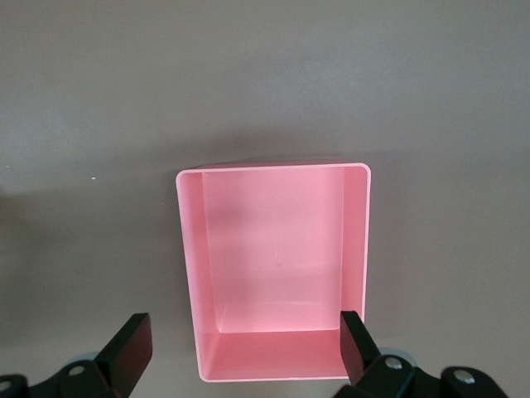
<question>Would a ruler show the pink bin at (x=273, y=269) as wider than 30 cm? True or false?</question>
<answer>False</answer>
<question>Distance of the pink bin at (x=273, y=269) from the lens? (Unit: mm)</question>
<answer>Roughly 535 mm from the viewpoint.</answer>
